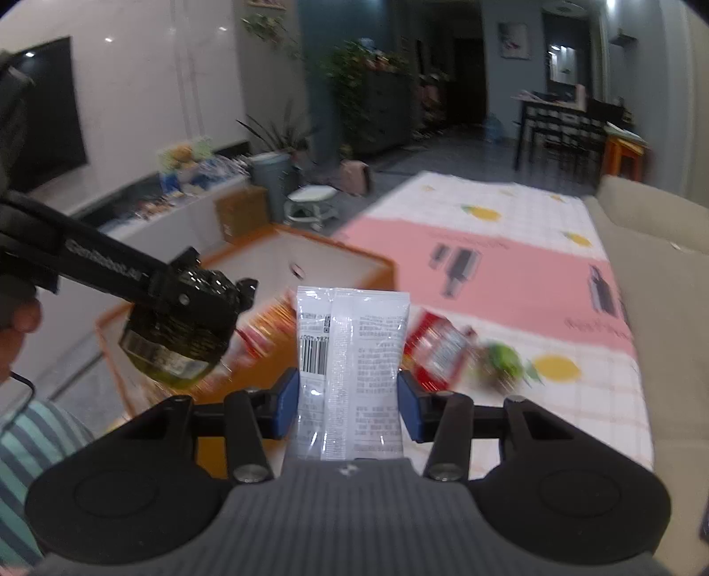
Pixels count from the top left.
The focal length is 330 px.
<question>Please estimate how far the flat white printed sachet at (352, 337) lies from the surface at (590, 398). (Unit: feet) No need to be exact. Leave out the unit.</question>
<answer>1</answer>
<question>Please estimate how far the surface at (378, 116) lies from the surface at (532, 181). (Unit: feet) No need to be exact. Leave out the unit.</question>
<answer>5</answer>
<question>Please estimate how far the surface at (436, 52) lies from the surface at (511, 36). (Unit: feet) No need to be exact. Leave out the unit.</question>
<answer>5</answer>
